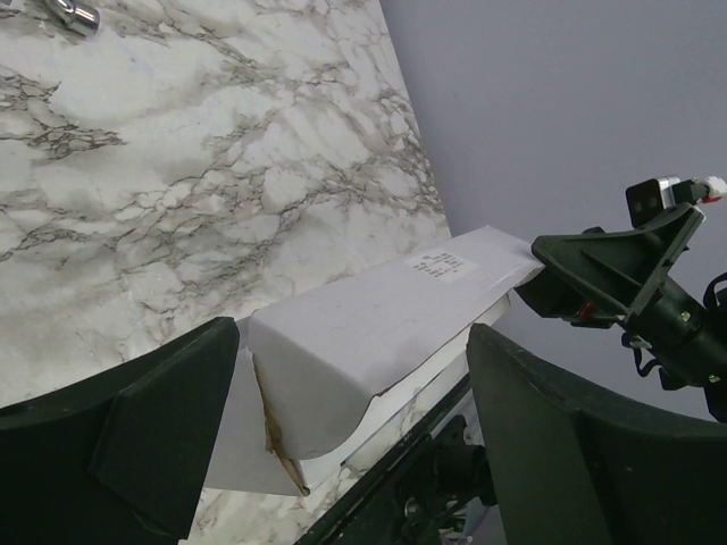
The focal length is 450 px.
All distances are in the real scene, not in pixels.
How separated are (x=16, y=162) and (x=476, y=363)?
1.084ft

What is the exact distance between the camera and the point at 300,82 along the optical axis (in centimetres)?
56.1

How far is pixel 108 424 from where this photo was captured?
7.8 centimetres

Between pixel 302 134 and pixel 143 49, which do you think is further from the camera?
pixel 302 134

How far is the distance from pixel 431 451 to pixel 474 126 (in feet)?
1.781

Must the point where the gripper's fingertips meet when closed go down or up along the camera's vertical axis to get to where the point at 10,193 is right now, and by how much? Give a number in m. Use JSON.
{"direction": "up", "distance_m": 0.074}

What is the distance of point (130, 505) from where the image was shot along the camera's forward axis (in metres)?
0.085

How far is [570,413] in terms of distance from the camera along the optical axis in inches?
2.92

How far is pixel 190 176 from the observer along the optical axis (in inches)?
15.85

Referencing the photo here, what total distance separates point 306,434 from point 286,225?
1.151 feet

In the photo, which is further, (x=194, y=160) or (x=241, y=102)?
(x=241, y=102)

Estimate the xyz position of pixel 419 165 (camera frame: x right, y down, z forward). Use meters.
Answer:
(0.093, -0.197, 0.777)

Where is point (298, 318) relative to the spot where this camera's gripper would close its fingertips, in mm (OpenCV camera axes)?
(-21, -3, 26)

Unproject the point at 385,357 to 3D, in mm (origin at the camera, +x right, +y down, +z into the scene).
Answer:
(7, 28, 159)

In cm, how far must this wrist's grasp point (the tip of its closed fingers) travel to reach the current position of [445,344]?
4.9

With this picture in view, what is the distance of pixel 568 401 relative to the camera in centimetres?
8.1

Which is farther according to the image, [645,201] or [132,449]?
[645,201]

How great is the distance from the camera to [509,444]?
0.344ft

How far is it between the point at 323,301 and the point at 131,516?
11.7 centimetres

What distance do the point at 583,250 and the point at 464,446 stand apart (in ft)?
1.186

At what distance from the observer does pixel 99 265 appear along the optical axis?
324mm

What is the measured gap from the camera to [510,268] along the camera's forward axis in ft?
0.926

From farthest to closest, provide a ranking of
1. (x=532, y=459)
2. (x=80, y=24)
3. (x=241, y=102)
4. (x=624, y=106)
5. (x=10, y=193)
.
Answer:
(x=624, y=106) > (x=241, y=102) > (x=80, y=24) > (x=10, y=193) > (x=532, y=459)

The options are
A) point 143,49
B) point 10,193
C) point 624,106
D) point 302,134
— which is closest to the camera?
point 10,193

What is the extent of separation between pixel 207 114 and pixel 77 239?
0.184m

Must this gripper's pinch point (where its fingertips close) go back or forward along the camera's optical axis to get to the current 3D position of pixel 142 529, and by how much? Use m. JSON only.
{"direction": "back", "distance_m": 0.059}

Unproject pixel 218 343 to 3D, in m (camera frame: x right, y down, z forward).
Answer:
(-0.045, 0.020, 0.135)
